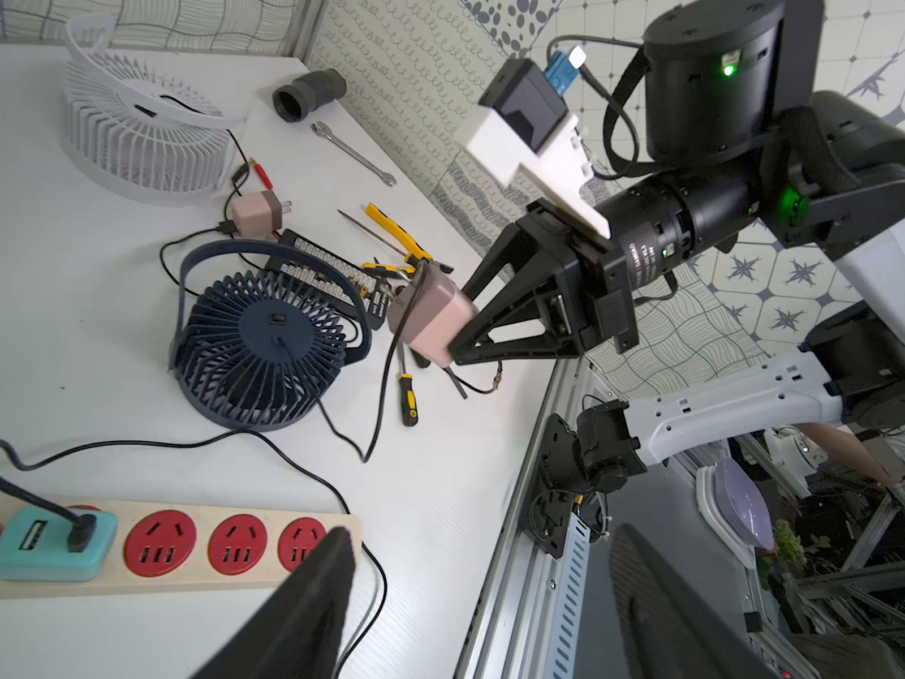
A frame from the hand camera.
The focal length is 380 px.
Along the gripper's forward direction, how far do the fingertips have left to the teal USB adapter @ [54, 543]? 0.063 m
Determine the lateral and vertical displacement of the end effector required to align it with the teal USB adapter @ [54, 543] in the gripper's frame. left 0.216 m, then down 0.087 m
